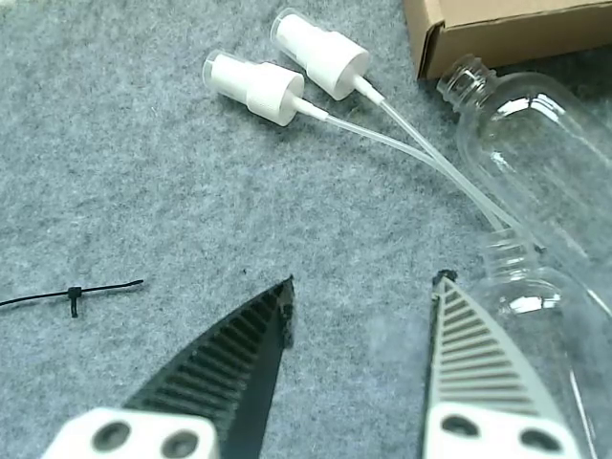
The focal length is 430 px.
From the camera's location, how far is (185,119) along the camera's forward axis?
204 millimetres

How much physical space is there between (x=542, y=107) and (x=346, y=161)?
0.08 metres

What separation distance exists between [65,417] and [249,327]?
0.14 metres

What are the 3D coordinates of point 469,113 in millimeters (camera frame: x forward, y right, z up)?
(165, 63, 44)

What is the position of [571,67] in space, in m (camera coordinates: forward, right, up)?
(0.178, 0.109, 0.067)

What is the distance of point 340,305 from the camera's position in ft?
0.60

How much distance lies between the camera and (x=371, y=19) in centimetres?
19.4

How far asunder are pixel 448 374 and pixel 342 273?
9.2 cm

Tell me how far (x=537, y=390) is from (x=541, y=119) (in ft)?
0.35

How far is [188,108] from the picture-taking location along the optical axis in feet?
0.67

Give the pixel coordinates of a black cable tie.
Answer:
(73,295)

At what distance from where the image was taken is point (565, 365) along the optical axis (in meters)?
0.17

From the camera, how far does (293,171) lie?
0.634 ft

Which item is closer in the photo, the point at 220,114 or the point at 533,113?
the point at 533,113

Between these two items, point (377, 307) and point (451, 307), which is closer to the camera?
point (451, 307)

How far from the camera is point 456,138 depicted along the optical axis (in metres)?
0.18

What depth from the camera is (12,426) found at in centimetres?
20.4

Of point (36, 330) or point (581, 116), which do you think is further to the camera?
point (36, 330)
